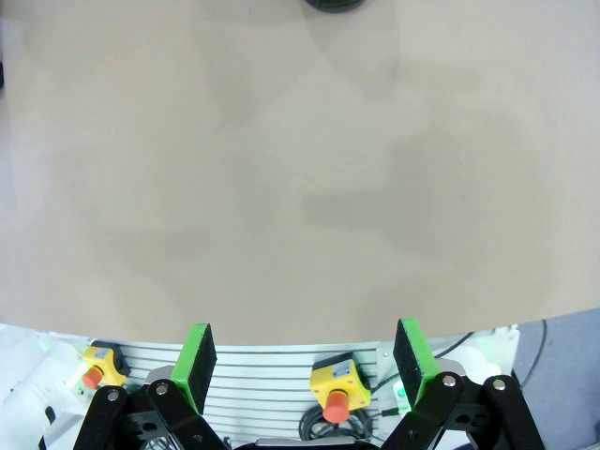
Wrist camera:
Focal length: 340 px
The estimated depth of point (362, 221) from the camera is 11.9 inches.
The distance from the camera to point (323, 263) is 12.7 inches.
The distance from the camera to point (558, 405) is 55.5 inches.
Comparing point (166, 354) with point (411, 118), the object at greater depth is point (166, 354).
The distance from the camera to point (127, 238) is 13.7 inches.
